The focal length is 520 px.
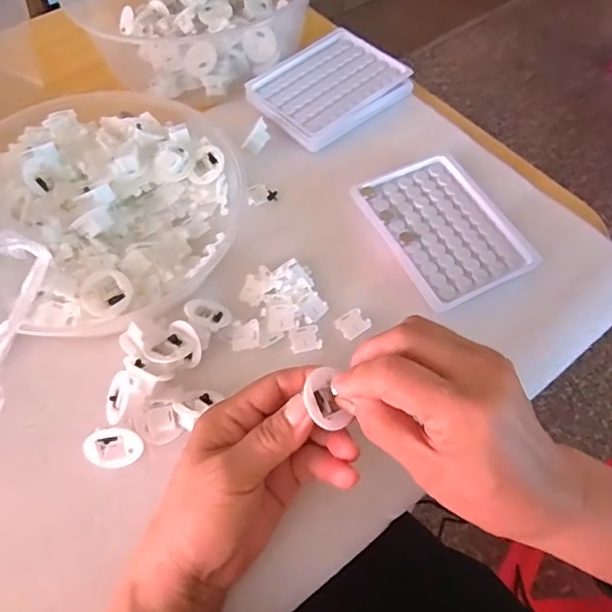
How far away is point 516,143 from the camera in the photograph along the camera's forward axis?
4.767ft

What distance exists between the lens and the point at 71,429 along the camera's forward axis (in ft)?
1.097

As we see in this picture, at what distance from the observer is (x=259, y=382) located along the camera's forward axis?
29.0 cm

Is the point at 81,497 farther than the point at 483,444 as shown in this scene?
Yes

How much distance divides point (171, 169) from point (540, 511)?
33.5 centimetres

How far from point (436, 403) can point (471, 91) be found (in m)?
1.609

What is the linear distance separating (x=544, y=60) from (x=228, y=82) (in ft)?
5.203

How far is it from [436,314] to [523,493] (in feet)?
0.524

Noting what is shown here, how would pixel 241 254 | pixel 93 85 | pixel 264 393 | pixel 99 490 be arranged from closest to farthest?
1. pixel 264 393
2. pixel 99 490
3. pixel 241 254
4. pixel 93 85

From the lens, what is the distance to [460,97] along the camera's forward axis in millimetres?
1569

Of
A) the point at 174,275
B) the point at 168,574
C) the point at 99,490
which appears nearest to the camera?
the point at 168,574

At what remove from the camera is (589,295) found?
0.398 meters

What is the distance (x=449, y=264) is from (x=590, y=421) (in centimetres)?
88.2

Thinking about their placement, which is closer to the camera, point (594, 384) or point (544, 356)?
point (544, 356)

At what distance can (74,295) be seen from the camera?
1.135 ft

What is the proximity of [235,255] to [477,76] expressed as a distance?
59.24 inches

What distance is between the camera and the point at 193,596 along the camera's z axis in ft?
0.833

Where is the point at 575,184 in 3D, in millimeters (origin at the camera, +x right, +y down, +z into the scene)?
(705, -316, 1353)

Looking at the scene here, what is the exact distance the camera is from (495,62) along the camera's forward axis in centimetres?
165.4

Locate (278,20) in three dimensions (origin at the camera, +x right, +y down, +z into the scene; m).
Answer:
(-0.027, -0.276, 0.502)

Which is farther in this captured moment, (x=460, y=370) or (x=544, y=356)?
(x=544, y=356)

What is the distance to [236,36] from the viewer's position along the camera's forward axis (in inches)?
19.31

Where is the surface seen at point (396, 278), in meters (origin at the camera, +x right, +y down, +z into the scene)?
(0.068, -0.020, 0.386)
